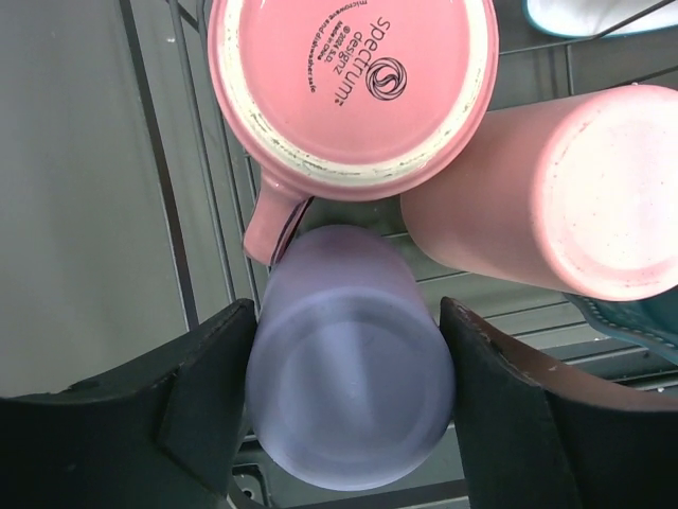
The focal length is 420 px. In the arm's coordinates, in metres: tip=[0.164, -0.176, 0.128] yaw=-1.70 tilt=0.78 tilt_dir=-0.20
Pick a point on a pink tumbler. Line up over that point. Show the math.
Pink tumbler: pixel (552, 191)
Where the gripper would land: (347, 308)
Error right in the picture: about 0.057 m
Error up in the picture: about 0.040 m
Picture right, in the arm's axes = (cos(yaw), sin(yaw)) = (cos(-1.70), sin(-1.70)) = (-0.129, -0.992)
Picture up, in the arm's axes = (-sin(yaw), cos(yaw)) = (0.992, -0.129)
Move = error right * picture right + error up * picture up = 0.057 * (-0.129, -0.992) + 0.040 * (0.992, -0.129) = (0.032, -0.062) m
Goal = tip + move = (0.164, -0.176) + (0.032, -0.062) = (0.196, -0.238) m
Length of the move = sqrt(0.032^2 + (-0.062)^2) = 0.070 m
Lined up before moving (within 0.02 m)? 0.070 >= 0.02, so no
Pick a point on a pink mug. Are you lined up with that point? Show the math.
Pink mug: pixel (351, 85)
Where the gripper would land: (347, 308)
Error right in the picture: about 0.001 m
Error up in the picture: about 0.071 m
Picture right, in the arm's axes = (cos(yaw), sin(yaw)) = (cos(-1.70), sin(-1.70)) = (-0.129, -0.992)
Picture up, in the arm's axes = (-sin(yaw), cos(yaw)) = (0.992, -0.129)
Move = error right * picture right + error up * picture up = 0.001 * (-0.129, -0.992) + 0.071 * (0.992, -0.129) = (0.070, -0.010) m
Goal = tip + move = (0.164, -0.176) + (0.070, -0.010) = (0.234, -0.186) m
Length of the move = sqrt(0.070^2 + (-0.010)^2) = 0.071 m
Lined up (within 0.02 m)? 0.071 >= 0.02, so no
